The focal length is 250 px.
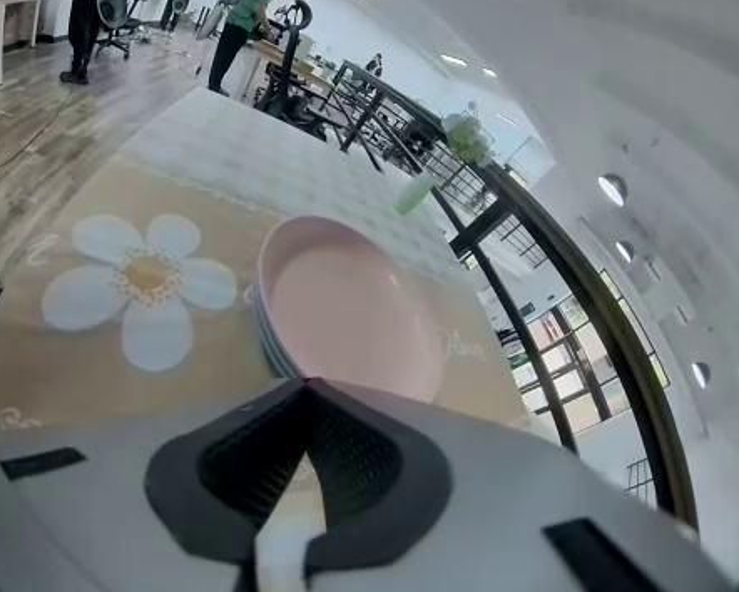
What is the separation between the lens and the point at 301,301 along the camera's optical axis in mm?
280

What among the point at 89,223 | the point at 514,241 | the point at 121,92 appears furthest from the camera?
the point at 514,241

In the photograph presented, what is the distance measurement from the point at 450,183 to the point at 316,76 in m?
3.098

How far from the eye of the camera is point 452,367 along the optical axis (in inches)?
16.94

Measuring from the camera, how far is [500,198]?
29.77 inches

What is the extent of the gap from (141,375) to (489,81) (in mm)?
5763

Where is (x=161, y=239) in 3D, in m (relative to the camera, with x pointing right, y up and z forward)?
(-0.212, 0.053, 0.199)

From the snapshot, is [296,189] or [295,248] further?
[296,189]

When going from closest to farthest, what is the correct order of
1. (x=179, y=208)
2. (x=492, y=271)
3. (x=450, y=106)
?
(x=179, y=208) → (x=492, y=271) → (x=450, y=106)

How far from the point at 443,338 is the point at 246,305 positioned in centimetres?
34.4

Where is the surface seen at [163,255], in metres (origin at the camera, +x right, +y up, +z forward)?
(-0.202, 0.036, 0.194)

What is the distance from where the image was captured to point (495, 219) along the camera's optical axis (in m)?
0.787

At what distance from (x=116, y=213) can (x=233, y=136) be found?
1.016ft

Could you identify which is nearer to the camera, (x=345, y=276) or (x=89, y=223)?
(x=89, y=223)

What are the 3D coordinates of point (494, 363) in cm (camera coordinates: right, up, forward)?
(26.7, -14.6, 53.9)

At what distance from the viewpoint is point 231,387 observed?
0.623 ft

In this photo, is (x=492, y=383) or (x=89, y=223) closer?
(x=89, y=223)

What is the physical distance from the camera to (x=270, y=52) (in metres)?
1.470

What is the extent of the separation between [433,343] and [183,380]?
29.2 cm

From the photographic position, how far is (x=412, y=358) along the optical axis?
326mm

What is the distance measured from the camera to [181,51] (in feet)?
6.825

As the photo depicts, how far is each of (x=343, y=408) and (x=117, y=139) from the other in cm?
199.6

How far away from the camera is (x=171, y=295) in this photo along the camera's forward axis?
0.610 feet
